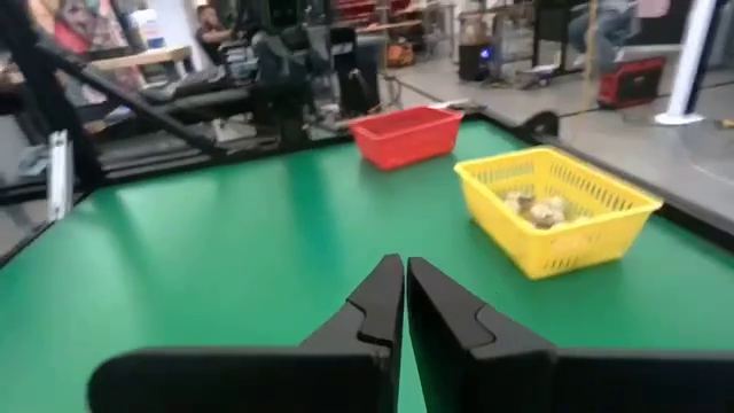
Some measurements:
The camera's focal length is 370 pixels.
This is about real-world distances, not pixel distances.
[request] Please determine how far apart pixel (530,274) and pixel (333,264) are. Tell me briefly.
[reply] About 18.0 cm apart.
[request] How far into the scene is pixel (437,325), counting from the camera? Answer in a sentence.
[reply] That's 7.1 cm.
[request] Check: pixel (379,121) nearer than 40 cm to camera?
[reply] no
[request] What is the Euclidean distance between pixel (609,217) and pixel (607,341)? Tell me briefly.
[reply] About 9.5 cm apart.
